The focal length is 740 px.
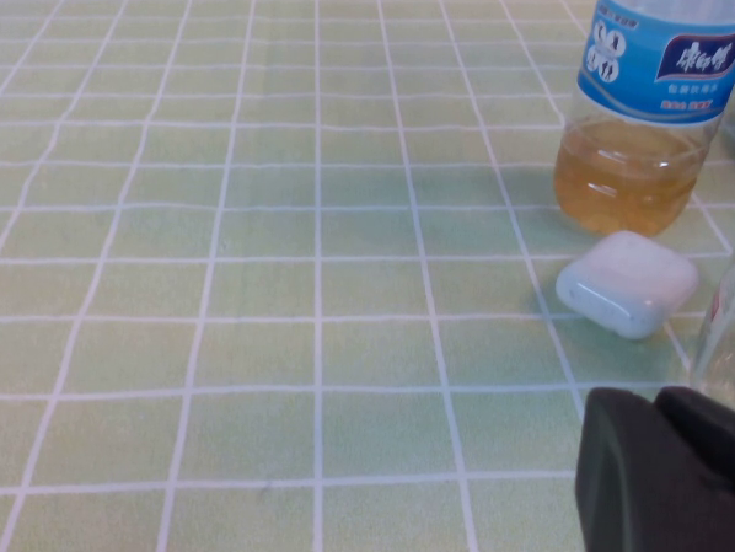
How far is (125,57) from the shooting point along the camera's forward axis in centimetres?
48.8

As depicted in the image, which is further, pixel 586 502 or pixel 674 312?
pixel 674 312

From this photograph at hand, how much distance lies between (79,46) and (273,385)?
13.03 inches

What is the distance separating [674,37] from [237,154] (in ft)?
0.72

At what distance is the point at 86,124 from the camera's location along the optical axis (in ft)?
1.38

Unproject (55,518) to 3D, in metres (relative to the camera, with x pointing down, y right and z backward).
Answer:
(0.077, -0.099, -0.236)

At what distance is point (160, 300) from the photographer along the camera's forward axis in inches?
12.36

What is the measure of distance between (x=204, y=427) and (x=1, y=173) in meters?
0.20

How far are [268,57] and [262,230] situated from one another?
0.19m

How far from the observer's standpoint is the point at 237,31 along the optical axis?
20.68 inches

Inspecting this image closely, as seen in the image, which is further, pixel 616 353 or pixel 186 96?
pixel 186 96

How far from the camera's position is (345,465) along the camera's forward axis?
253mm

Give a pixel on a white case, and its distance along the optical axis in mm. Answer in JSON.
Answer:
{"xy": [627, 283], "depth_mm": 301}

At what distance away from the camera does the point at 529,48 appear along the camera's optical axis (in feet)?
1.70

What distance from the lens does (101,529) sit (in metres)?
0.23

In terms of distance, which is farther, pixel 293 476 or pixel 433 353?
pixel 433 353

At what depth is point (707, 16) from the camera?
0.28 metres

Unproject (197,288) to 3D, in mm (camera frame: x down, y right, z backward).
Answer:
(5, -74, -320)
